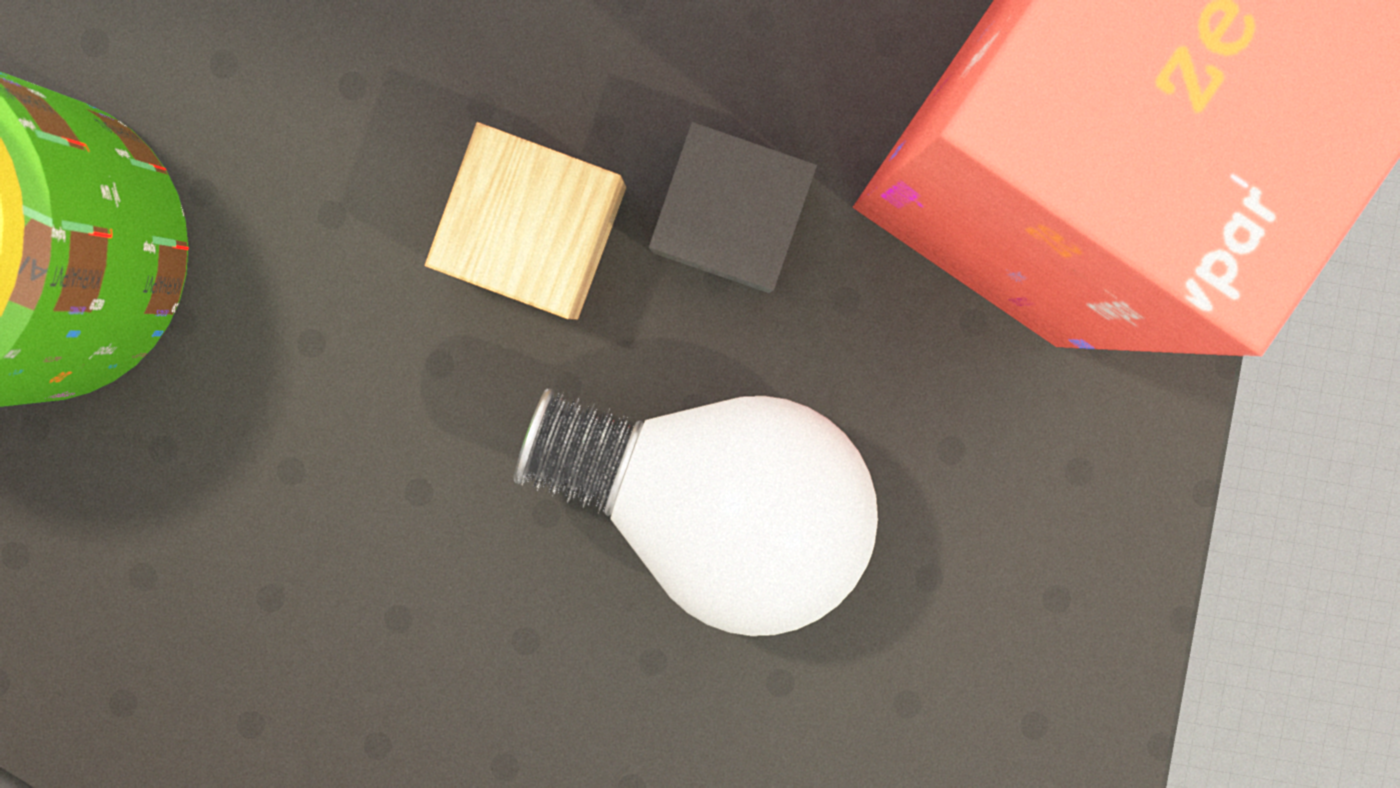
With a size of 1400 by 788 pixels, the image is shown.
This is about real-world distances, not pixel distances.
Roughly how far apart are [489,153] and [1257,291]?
20.4cm

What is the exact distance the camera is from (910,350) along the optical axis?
1.564 feet

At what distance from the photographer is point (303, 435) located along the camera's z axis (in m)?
0.478

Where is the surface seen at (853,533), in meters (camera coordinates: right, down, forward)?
(0.037, 0.033, 0.429)

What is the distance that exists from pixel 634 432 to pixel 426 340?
71mm

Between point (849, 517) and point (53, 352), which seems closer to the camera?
point (53, 352)

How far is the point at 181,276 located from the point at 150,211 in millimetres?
30

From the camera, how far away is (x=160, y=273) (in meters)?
0.448

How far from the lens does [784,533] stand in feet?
1.377

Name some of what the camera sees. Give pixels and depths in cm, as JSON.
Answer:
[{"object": "bulb", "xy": [722, 503], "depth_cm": 42.1}]

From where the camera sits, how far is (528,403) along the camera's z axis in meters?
0.477

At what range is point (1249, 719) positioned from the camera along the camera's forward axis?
1.126 metres

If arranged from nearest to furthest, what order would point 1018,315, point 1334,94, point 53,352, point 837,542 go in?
point 1334,94
point 53,352
point 837,542
point 1018,315

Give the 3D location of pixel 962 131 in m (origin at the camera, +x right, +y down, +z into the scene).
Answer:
(0.044, -0.044, 0.299)

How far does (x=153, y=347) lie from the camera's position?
47.7 centimetres

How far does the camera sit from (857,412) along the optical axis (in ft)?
1.566

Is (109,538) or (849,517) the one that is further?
(109,538)

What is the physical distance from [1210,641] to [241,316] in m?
0.803
